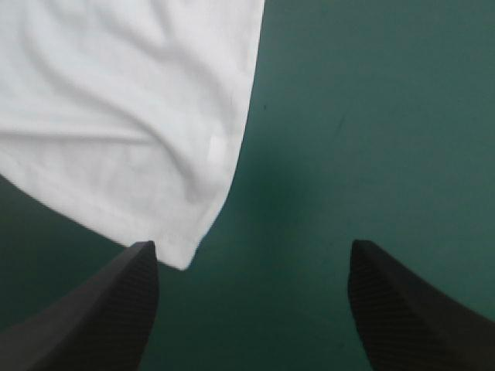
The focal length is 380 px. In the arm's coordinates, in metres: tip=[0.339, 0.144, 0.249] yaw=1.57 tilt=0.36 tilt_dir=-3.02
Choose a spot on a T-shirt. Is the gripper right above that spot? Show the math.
T-shirt: pixel (117, 116)
Spot straight below the gripper: (257, 210)
Offset right in the image: about -0.104 m
Offset up in the image: about 0.067 m
Image right, in the arm's axes = (cos(yaw), sin(yaw)) = (cos(1.57), sin(1.57)) = (0.001, 1.000)
Image up, in the arm's axes = (-sin(yaw), cos(yaw)) = (-1.000, 0.001)
Move = offset right * image right + offset up * image up = -0.104 * (0.001, 1.000) + 0.067 * (-1.000, 0.001) = (-0.067, -0.104) m
New position = tip + move = (0.339, 0.144) + (-0.067, -0.104) = (0.272, 0.040) m
Distance to move = sqrt((-0.067)^2 + (-0.104)^2) = 0.124 m
Lined up (within 0.02 m)? 0.124 >= 0.02, so no
